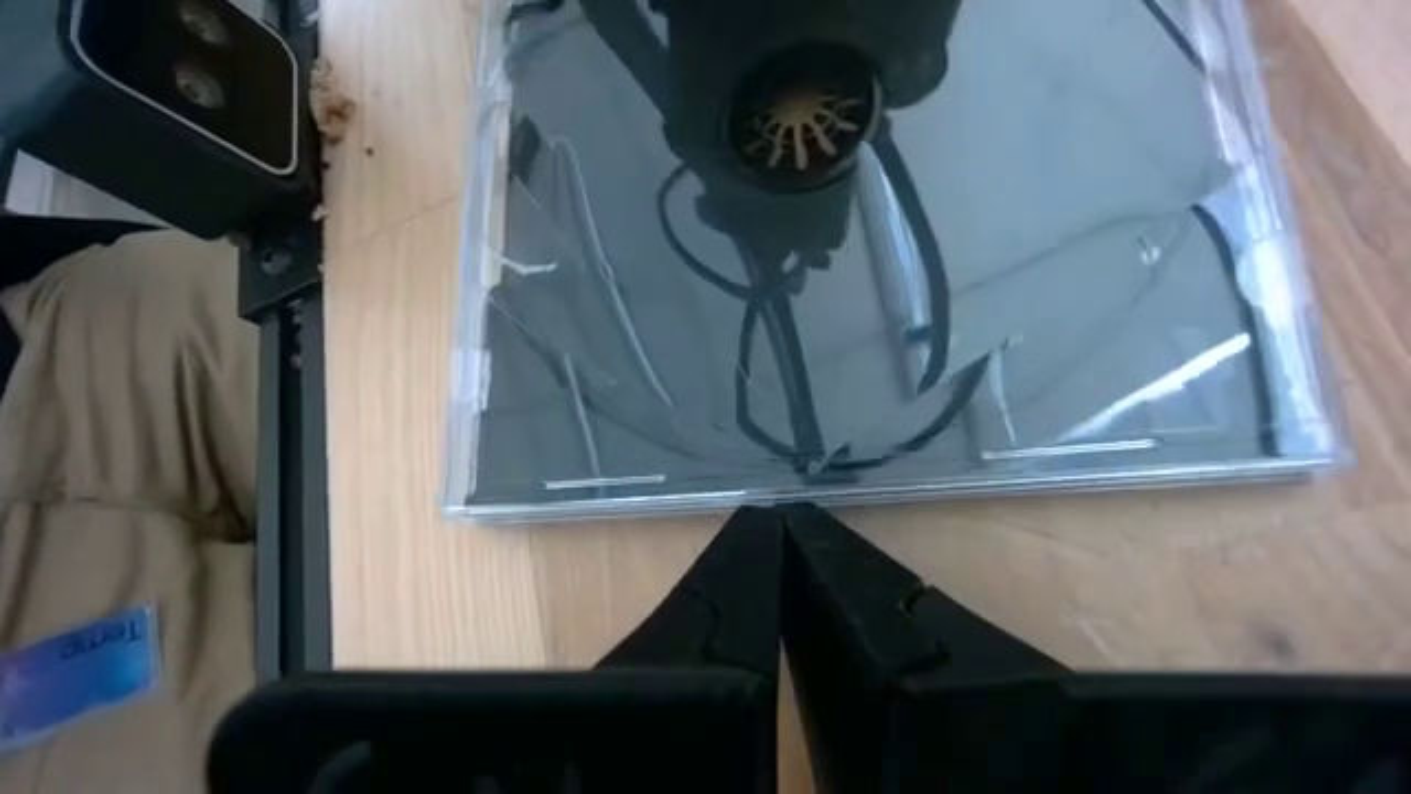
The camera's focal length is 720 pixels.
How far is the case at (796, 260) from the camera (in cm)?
13.2
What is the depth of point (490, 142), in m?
0.164
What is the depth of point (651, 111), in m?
0.151
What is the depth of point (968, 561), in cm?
10.8
